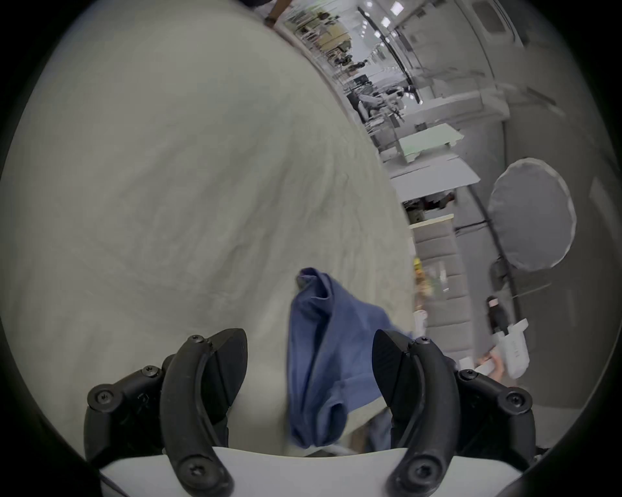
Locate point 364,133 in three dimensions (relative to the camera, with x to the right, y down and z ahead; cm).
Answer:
(20.2, -43.7, 59.1)

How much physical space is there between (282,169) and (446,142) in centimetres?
444.6

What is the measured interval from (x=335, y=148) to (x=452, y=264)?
1.205m

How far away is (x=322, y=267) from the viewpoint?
174 mm

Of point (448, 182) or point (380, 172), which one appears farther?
point (448, 182)

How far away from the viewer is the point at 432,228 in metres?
1.241

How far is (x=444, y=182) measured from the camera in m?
2.391

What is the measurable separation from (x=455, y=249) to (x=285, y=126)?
136.9cm

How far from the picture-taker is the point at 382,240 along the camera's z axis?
39.5 centimetres

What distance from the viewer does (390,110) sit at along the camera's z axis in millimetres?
2923

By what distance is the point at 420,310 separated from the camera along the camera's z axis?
883mm

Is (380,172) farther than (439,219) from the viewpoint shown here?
No

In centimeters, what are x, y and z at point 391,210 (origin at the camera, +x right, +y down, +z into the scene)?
(28.1, -13.8, 60.3)

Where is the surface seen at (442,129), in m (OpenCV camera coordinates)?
(3.093, -2.831, 2.999)

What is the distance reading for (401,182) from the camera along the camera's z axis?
10.083 feet

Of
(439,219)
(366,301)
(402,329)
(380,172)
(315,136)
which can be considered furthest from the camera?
(439,219)

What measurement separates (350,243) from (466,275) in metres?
1.187

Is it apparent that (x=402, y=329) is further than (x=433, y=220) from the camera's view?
No

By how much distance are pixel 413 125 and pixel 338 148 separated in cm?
591.7

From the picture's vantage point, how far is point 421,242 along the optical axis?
4.074 feet

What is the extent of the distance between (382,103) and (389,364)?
431.6 cm

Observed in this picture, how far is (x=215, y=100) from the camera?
98 mm

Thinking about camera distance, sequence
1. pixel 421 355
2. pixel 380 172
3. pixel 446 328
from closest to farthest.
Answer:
pixel 421 355 → pixel 380 172 → pixel 446 328
